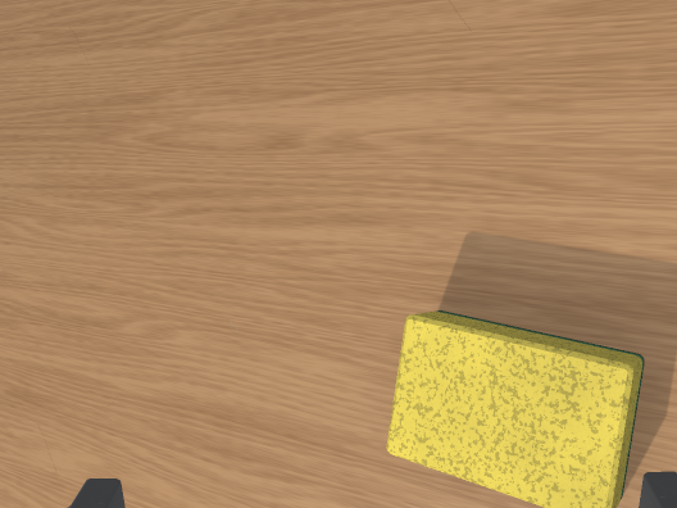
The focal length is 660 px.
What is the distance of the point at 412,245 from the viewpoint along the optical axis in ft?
1.138

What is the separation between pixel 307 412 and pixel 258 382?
0.038 m

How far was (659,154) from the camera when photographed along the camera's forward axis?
28.1 cm

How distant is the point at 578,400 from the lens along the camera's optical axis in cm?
26.3

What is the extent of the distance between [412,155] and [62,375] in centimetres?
31.5

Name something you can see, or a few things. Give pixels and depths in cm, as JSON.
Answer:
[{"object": "sponge", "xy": [517, 411], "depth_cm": 27.7}]

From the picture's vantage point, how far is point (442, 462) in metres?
0.295

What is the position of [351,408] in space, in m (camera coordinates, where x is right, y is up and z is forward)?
(0.008, -0.085, 0.365)

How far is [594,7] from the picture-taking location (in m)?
0.297

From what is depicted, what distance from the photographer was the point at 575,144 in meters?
0.301

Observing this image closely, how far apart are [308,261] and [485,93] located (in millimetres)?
138

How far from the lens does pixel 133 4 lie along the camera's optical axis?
18.37 inches

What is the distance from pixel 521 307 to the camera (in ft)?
1.031

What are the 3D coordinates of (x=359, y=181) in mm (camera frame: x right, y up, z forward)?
(12, 40, 365)
